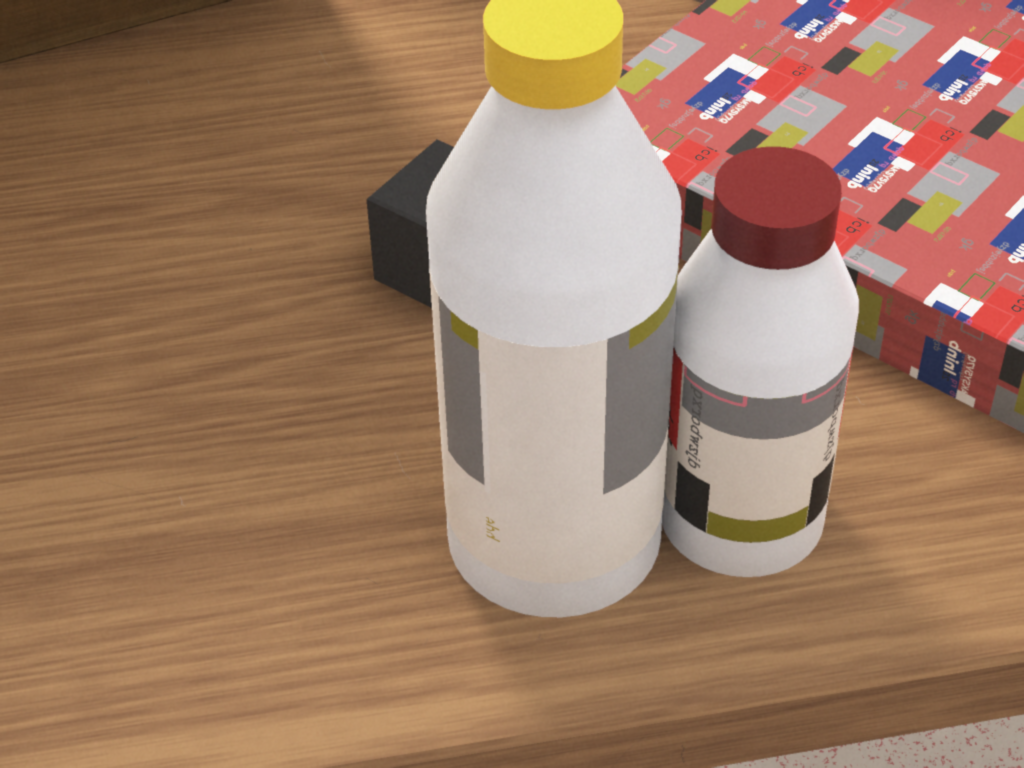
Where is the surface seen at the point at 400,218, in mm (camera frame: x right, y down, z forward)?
(-34, -50, 565)

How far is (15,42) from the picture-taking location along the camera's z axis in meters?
0.672

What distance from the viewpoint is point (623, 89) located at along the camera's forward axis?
2.003ft

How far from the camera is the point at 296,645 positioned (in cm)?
49.6

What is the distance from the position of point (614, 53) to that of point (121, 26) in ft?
1.128

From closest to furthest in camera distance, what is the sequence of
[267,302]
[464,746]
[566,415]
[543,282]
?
1. [543,282]
2. [566,415]
3. [464,746]
4. [267,302]

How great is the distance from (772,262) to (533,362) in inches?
2.41

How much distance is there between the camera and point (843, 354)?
1.510 ft

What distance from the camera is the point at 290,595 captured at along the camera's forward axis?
0.508 m

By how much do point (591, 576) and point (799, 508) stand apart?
58 millimetres

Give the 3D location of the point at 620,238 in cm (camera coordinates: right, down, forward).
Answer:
(2.4, -3.2, 41.4)

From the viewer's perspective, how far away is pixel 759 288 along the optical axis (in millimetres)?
443

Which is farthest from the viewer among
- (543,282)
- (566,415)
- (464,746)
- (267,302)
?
(267,302)

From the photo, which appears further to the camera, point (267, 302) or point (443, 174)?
point (267, 302)

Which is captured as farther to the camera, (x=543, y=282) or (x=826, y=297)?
(x=826, y=297)

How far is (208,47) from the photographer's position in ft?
2.245

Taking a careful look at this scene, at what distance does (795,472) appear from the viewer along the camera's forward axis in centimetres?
48.1

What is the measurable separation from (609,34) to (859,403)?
198mm

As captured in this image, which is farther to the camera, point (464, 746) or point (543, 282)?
point (464, 746)

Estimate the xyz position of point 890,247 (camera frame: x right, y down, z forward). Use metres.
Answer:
(0.113, -0.041, 0.555)

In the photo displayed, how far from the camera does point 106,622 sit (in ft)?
1.649

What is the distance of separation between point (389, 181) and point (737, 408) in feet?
0.528

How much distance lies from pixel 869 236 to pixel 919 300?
2.9cm
